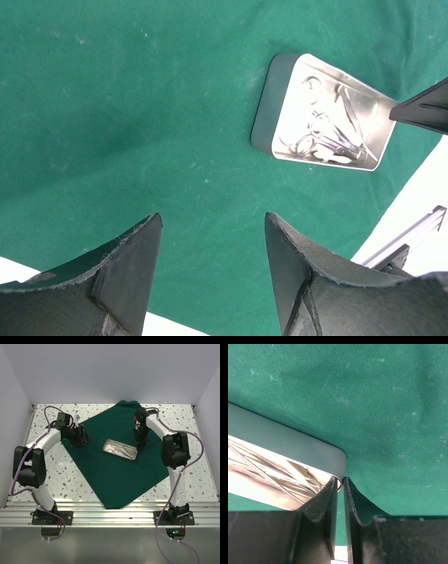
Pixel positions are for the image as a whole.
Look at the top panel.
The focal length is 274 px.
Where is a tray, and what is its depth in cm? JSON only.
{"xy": [270, 105], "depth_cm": 23.0}
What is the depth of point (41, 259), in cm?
18.0
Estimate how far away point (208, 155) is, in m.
0.227
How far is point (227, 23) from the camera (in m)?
0.195
